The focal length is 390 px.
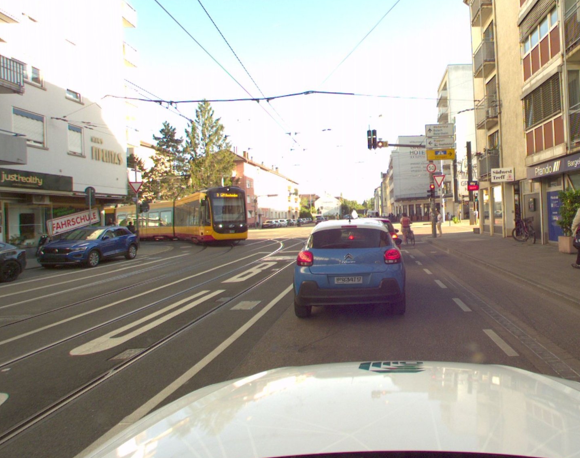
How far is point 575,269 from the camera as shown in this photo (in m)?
7.42

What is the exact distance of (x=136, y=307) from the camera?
316 inches

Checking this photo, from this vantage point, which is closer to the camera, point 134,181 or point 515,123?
point 515,123

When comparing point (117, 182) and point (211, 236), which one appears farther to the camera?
point (117, 182)

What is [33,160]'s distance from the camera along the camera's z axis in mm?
20776

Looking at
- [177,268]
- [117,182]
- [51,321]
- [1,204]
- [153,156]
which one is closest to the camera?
[51,321]

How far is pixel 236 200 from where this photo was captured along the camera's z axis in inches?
981

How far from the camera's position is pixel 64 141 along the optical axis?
74.0 ft

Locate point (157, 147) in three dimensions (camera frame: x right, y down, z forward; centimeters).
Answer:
(-1809, -1170, 6285)

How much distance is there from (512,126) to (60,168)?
21571 mm

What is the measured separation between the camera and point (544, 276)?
23.6 ft

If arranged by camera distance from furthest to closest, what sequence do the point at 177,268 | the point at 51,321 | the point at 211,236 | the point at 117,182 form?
the point at 117,182 > the point at 211,236 > the point at 177,268 > the point at 51,321

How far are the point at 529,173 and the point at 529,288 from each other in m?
8.03

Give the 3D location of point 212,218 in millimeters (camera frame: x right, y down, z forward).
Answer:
(-4034, -615, 24114)

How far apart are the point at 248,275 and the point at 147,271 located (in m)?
4.35

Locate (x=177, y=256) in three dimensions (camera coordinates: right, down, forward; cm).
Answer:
(-460, 116, 1917)

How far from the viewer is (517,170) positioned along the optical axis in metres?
15.0

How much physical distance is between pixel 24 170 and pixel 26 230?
389cm

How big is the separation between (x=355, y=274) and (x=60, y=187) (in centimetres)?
2043

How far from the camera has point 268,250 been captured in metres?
19.2

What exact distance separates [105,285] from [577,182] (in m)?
13.7

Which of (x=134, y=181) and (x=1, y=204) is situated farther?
(x=134, y=181)

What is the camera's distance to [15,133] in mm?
19991
